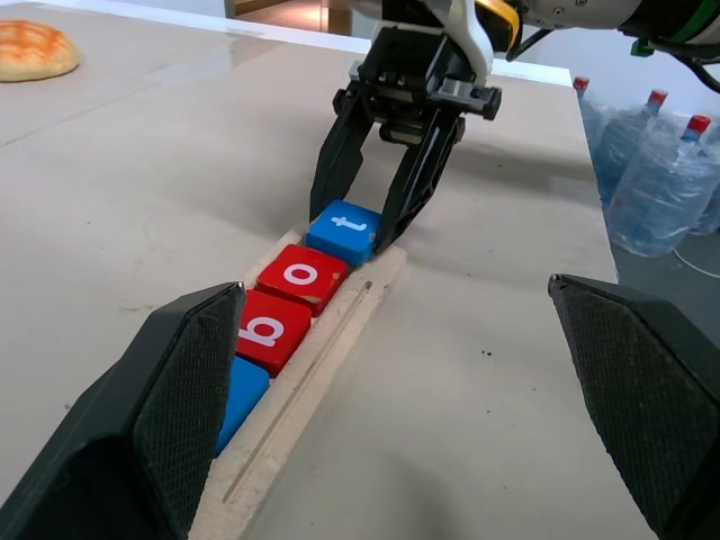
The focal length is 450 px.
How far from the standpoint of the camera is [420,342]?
18.6 centimetres

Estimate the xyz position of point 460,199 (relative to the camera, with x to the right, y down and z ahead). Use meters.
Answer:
(0.062, -0.046, 0.285)

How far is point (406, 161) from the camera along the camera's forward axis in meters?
0.216

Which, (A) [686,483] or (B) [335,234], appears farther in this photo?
(B) [335,234]

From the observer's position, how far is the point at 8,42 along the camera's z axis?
386 mm

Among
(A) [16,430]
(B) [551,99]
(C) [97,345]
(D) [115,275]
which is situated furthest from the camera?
(B) [551,99]

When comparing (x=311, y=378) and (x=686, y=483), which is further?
(x=311, y=378)

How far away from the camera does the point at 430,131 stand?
0.215 meters

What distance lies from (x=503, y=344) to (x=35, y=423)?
0.175 m

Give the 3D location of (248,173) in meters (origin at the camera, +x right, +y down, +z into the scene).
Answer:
(-0.075, -0.063, 0.285)

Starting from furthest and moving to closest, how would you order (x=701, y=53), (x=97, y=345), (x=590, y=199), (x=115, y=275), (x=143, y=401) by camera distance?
(x=590, y=199) → (x=701, y=53) → (x=115, y=275) → (x=97, y=345) → (x=143, y=401)

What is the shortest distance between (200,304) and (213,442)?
2.6cm

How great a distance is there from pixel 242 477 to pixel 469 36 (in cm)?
19.9

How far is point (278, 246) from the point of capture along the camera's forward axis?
22.0 centimetres

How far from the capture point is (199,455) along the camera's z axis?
0.075m

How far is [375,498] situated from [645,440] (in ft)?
0.284

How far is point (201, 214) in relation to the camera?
9.67 inches

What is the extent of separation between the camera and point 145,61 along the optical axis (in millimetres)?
477

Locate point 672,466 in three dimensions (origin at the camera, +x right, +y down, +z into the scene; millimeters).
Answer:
(45, 29, 64)

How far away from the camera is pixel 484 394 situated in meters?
0.168

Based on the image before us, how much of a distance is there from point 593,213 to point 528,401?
17.6 cm

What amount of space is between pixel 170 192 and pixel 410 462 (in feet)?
0.677

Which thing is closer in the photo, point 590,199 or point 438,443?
point 438,443
